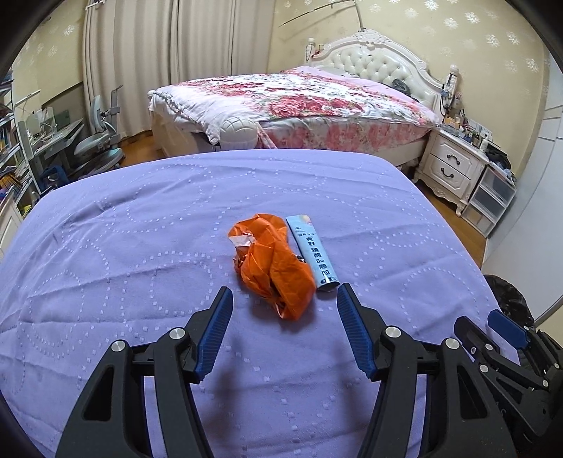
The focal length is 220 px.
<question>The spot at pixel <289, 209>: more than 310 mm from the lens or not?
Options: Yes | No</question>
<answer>No</answer>
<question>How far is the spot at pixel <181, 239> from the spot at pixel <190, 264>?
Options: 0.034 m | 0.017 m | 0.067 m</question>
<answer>0.034 m</answer>
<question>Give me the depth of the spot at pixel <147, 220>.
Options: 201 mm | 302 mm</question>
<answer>201 mm</answer>
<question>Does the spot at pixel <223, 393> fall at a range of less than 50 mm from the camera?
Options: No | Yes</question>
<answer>No</answer>
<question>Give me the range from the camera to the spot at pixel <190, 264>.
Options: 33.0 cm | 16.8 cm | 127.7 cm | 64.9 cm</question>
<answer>16.8 cm</answer>
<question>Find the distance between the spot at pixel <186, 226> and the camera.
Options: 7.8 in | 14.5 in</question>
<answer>7.8 in</answer>
